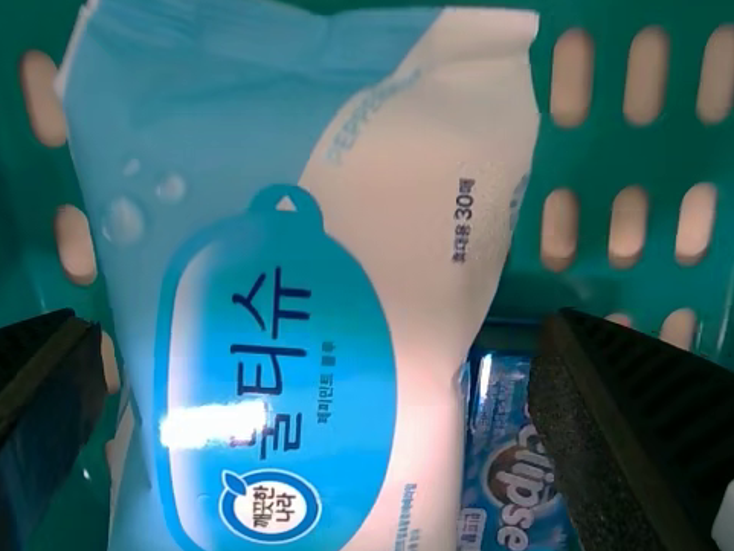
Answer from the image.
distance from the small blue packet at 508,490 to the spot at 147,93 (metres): 0.13
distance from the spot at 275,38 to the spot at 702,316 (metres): 0.14
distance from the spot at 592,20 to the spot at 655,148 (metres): 0.04
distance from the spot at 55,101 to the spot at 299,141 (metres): 0.07
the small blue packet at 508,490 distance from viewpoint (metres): 0.16
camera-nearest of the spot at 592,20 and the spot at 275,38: spot at 275,38
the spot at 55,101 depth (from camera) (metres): 0.14
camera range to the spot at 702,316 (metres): 0.17
